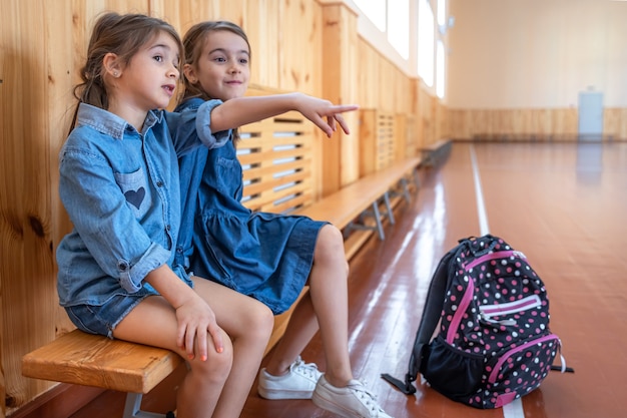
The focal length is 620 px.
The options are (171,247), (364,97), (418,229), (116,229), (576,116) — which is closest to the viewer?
(116,229)

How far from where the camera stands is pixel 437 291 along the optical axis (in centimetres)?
222

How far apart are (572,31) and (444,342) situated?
22142 mm

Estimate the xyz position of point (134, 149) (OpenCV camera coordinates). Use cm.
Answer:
(-44, -14, 151)

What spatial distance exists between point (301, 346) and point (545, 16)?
22498 millimetres

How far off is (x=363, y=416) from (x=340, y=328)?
27 centimetres

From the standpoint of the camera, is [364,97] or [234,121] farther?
[364,97]

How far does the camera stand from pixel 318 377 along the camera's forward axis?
213 cm

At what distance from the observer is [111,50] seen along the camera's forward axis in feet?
4.93

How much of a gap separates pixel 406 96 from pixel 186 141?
33.5ft

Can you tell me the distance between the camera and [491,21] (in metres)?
22.0

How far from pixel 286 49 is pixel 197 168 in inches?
92.1

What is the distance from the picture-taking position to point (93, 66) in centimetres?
153

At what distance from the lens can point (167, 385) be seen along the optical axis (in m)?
2.19

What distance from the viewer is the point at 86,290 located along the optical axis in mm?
1408

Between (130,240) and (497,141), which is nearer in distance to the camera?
(130,240)

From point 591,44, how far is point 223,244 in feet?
74.1

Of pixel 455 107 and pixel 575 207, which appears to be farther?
pixel 455 107

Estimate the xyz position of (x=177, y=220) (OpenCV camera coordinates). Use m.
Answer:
(-0.36, 0.03, 1.62)

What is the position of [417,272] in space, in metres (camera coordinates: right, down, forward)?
(0.65, 0.39, 3.84)

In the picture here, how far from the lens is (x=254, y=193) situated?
308 centimetres

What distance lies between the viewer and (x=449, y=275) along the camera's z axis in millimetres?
2145

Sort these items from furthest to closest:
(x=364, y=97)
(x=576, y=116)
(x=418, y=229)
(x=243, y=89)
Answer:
(x=576, y=116) → (x=364, y=97) → (x=418, y=229) → (x=243, y=89)
